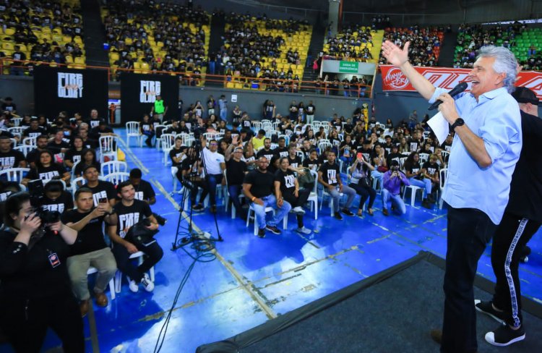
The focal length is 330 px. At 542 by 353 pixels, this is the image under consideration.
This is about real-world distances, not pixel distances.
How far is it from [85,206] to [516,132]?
3753mm

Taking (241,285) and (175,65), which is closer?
(241,285)

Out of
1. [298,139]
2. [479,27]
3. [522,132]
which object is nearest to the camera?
[522,132]

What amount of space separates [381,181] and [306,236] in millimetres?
3117

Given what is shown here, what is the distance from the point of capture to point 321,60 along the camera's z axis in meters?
20.9

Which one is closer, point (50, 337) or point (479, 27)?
point (50, 337)

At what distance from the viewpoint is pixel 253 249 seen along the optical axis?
4.99 m

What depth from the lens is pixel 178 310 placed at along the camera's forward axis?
3.50m

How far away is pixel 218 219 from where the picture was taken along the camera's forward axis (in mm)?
6082

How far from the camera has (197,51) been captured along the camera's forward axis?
18578mm

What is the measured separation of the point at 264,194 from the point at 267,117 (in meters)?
12.2

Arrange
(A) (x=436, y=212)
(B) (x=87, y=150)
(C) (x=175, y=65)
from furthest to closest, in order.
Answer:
1. (C) (x=175, y=65)
2. (A) (x=436, y=212)
3. (B) (x=87, y=150)

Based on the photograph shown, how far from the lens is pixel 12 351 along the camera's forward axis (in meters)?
2.86

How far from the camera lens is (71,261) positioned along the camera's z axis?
3.33m

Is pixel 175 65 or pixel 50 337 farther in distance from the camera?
pixel 175 65

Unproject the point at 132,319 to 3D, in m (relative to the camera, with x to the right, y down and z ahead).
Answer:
(-1.39, 1.43, 3.34)

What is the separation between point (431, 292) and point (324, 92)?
56.4 feet

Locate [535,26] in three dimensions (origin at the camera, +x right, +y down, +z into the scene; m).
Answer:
(16.18, -9.19, 20.38)

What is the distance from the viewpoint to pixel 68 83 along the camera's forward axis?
461 inches

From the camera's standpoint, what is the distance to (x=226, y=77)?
17.4m

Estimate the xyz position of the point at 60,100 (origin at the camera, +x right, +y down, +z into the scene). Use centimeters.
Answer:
(-741, -268, 1170)

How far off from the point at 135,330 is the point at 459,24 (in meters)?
27.7

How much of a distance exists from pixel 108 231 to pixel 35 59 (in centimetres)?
1319
